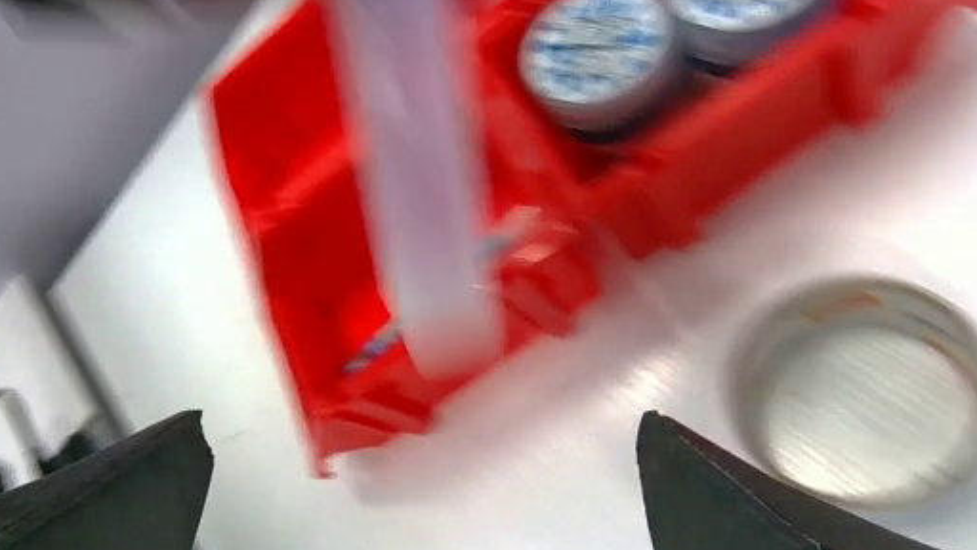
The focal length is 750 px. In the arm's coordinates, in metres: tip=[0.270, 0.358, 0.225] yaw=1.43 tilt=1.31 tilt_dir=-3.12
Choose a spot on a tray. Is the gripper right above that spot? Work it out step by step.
Tray: pixel (300, 247)
Spot straight below the gripper: (688, 546)
Error right in the image ≈ -0.171 m
Error up in the image ≈ 0.158 m
Image right, in the arm's axes = (cos(yaw), sin(yaw)) = (cos(1.43), sin(1.43)) = (0.140, 0.990)
Image up, in the arm's axes = (-sin(yaw), cos(yaw)) = (-0.990, 0.140)
Move = error right × image right + error up × image up = -0.171 × (0.140, 0.990) + 0.158 × (-0.990, 0.140) = (-0.180, -0.147) m
Target = tip + move = (0.270, 0.358) + (-0.180, -0.147) = (0.090, 0.211) m
Distance to move = √((-0.180)² + (-0.147)²) = 0.232 m
Lined up (within 0.02 m)? 0.232 ≥ 0.02, so no
